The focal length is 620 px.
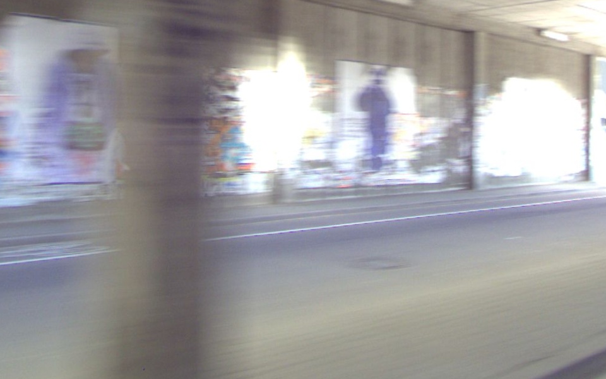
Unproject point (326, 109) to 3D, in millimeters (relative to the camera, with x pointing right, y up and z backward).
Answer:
(554, 1825, -14678)

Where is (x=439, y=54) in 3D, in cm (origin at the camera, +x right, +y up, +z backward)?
(383, 366, -1723)

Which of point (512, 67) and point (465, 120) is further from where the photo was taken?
point (512, 67)

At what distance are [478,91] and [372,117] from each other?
4.28 metres

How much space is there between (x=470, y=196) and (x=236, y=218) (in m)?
7.33

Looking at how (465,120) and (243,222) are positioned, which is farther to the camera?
(465,120)

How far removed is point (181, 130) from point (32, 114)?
337 inches

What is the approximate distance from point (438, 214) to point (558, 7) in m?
7.81

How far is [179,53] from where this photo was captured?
280cm

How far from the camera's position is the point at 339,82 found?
14.9m

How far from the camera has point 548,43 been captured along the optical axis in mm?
20428

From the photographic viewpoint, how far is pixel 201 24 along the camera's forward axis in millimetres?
2915

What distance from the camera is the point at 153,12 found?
2706 mm

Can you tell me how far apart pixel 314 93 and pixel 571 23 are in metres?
9.84

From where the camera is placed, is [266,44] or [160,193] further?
[266,44]

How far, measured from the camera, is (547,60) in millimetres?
20953

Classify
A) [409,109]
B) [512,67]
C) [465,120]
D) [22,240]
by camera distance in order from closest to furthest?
[22,240], [409,109], [465,120], [512,67]

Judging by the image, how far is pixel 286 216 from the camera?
12136 millimetres

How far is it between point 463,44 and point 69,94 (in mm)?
11605

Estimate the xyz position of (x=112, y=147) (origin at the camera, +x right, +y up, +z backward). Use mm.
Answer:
(-851, 182, -2773)

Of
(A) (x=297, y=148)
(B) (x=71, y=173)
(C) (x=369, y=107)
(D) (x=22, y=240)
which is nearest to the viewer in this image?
(D) (x=22, y=240)

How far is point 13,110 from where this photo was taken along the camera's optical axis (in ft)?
33.5

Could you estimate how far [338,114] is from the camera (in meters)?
14.9
